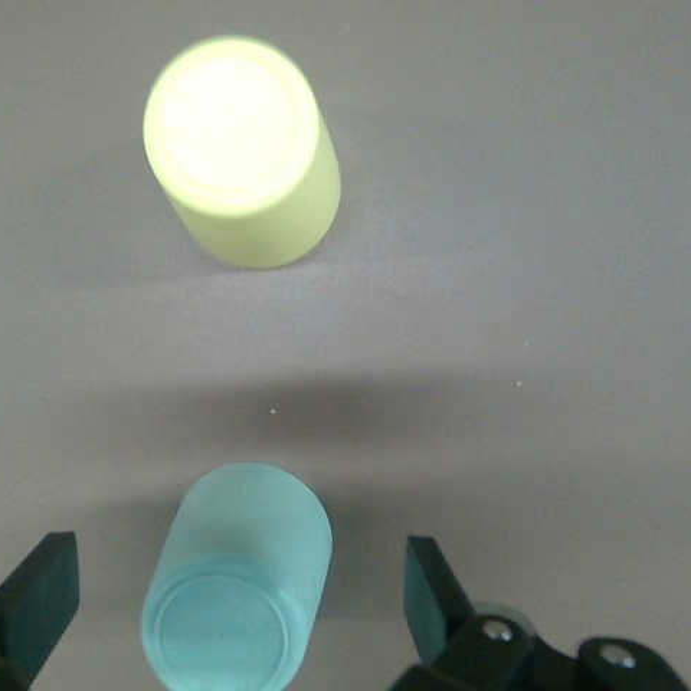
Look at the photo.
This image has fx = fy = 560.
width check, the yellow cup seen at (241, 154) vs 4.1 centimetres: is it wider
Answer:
yes
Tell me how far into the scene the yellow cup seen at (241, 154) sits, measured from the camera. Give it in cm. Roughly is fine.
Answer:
Somewhere near 18 centimetres.
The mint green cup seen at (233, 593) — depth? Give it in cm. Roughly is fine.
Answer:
Estimated at 17 centimetres.
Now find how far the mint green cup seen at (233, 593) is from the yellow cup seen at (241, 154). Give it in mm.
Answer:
138 millimetres
